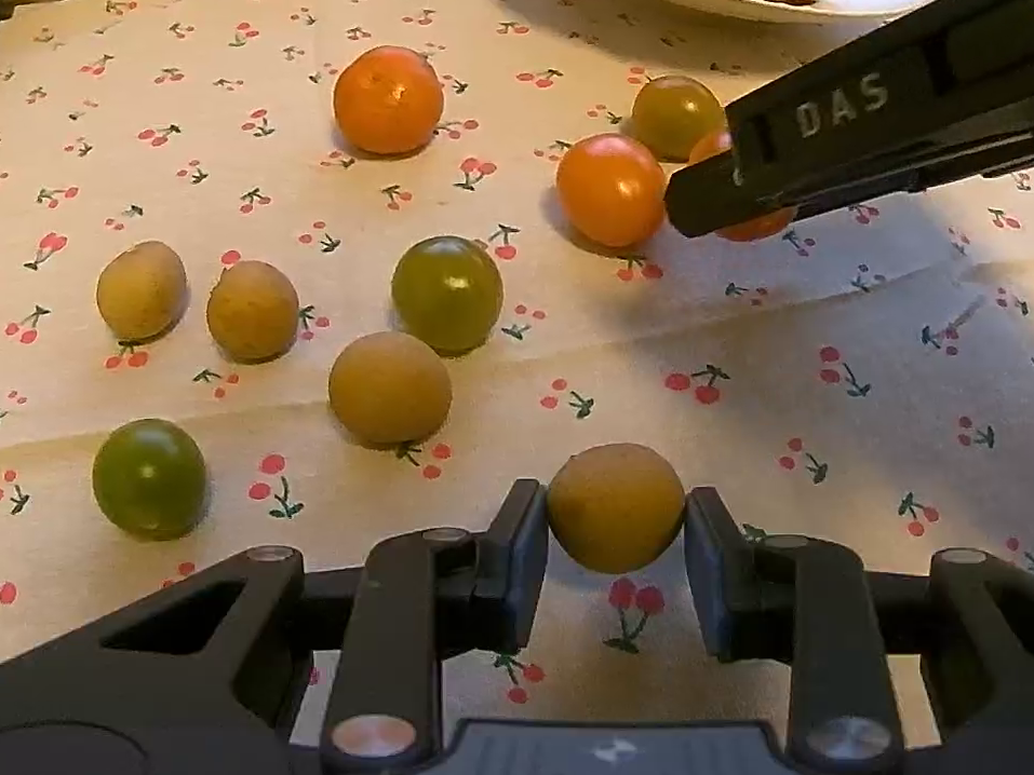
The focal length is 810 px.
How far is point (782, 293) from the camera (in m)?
0.24
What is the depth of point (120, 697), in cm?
5.8
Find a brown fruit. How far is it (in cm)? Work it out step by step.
Pixel: (617, 518)
Opposite edges: (616, 444), (616, 574)
Span in pixels = 574 − 444 = 130 px
True span ≈ 2.4 cm
Distance = focal length × true span ÷ span in pixels = 810 × 2.4 ÷ 130 = 15.0 cm
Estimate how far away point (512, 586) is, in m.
0.10
